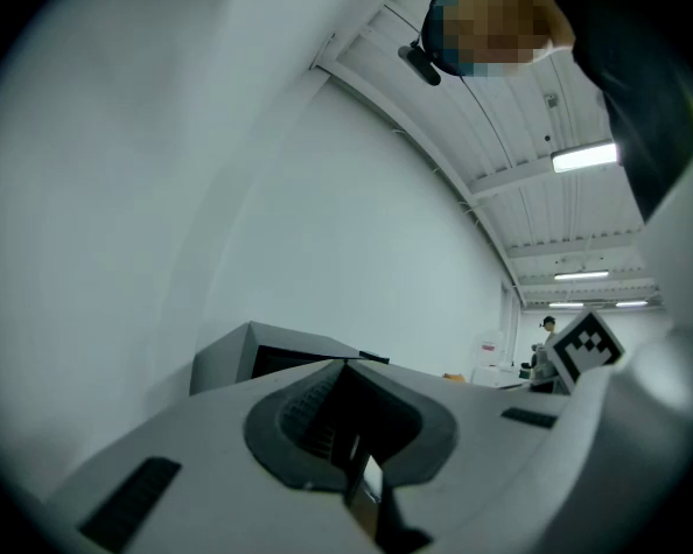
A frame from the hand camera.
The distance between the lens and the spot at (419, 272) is one hundred twenty-six centimetres.
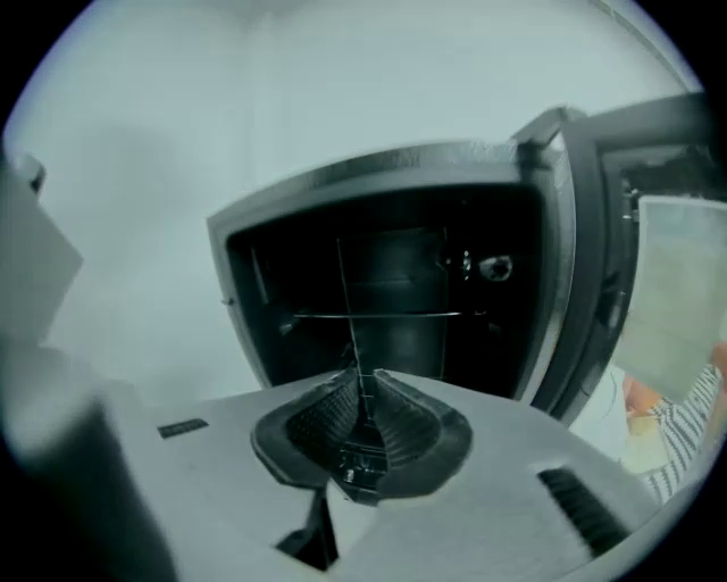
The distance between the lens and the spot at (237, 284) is nineteen centimetres.
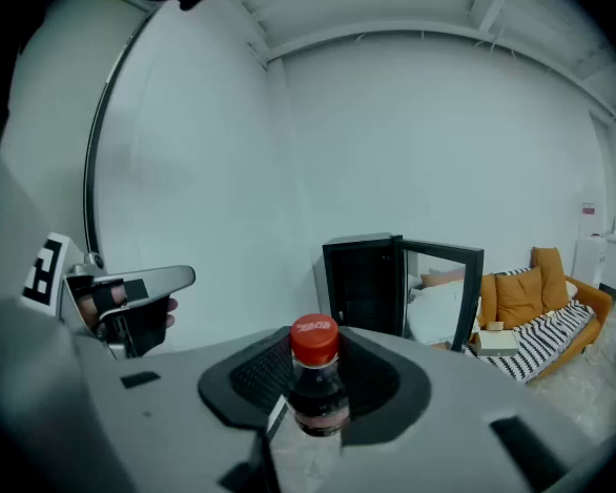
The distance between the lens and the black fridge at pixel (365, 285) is ninety-eight centimetres.
